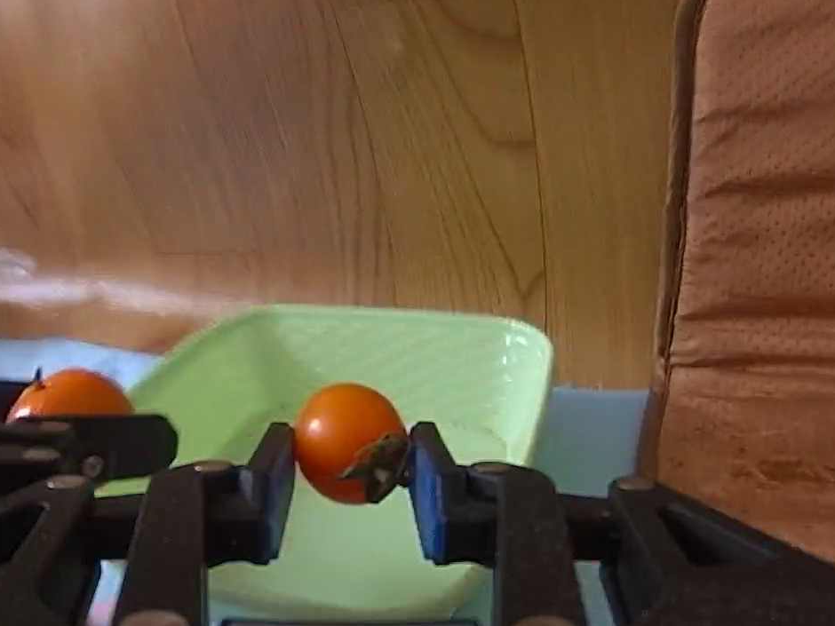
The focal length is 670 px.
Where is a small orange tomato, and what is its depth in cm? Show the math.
Position in the image: (346, 423)
Edges: (313, 485), (377, 392)
Size in pixels = sqrt((377 - 313)^2 + (485 - 392)^2) = 113 px
Physical size ≈ 2.5 cm
Depth = focal length * physical size / size in pixels = 670 * 2.5 / 113 = 14.8 cm
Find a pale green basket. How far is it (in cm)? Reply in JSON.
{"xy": [470, 376], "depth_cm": 29.7}
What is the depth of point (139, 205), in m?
0.442
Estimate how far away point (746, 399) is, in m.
0.268
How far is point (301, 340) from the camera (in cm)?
33.7
